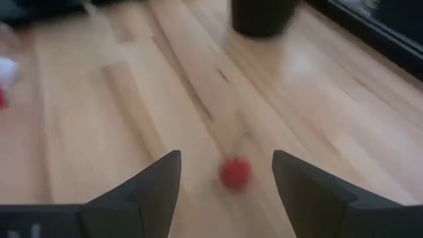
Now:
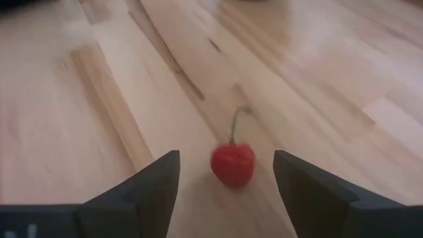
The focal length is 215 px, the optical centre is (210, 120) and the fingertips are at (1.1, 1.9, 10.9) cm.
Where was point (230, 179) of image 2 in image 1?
[232, 186]
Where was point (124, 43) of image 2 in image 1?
[149, 65]
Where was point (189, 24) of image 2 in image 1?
[202, 54]
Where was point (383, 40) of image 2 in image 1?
[352, 88]
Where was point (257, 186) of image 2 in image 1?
[253, 193]
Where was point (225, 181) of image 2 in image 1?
[228, 188]
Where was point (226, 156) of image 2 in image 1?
[230, 167]
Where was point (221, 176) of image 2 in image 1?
[225, 184]
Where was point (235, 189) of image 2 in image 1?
[236, 195]
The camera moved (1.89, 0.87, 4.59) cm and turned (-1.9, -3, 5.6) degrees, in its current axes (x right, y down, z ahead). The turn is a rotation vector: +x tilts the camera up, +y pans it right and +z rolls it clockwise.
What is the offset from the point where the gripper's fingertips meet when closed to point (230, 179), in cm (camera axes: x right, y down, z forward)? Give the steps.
Match in image 1: (232, 186)
Lens distortion: small
With the camera's turn undone = (232, 186) rotated by (1.9, 3, -5.6) degrees = (249, 176)
Parallax in x = 249 - 230 = 19 px
Pixels from centre = 249 - 210 = 39 px
Depth = (focal length * move right - pixels from centre * move ahead) / parallax = (215 * 1.89 - 39 * 4.59) / 19 = (406.35 - 179.01) / 19 = 227.34 / 19 = 12.0 cm
Right of the camera = (x - centre x) * depth / focal length = (230 - 210) * 12.0 / 215 = 1.1 cm
Down from the camera = (y - centre y) * depth / focal length = (179 - 120) * 12.0 / 215 = 3.3 cm
From the fingertips = (right, down, depth) - fingertips = (1.1, 3.3, 12.0) - (1.1, 1.9, 10.9) = (0.0, 1.4, 1.1) cm
Between the fingers? maybe
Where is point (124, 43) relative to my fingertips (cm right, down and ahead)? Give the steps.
Match in image 1: (149, 65)
Lens distortion: small
With the camera's turn undone = (149, 65) rotated by (1.9, 3, -5.6) degrees = (155, 64)
Parallax in x = 155 - 124 = 31 px
Pixels from centre = 155 - 210 = -55 px
Depth = (focal length * move right - pixels from centre * move ahead) / parallax = (215 * 1.89 - (-55) * 4.59) / 31 = (406.35 - (-252.45)) / 31 = 658.8 / 31 = 21.3 cm
Right of the camera = (x - centre x) * depth / focal length = (124 - 210) * 21.3 / 215 = -8.5 cm
Down from the camera = (y - centre y) * depth / focal length = (43 - 120) * 21.3 / 215 = -7.6 cm
From the fingertips = (right, down, depth) - fingertips = (-8.5, -7.6, 21.3) - (1.1, 1.9, 10.9) = (-9.6, -9.5, 10.4) cm
Between the fingers? no
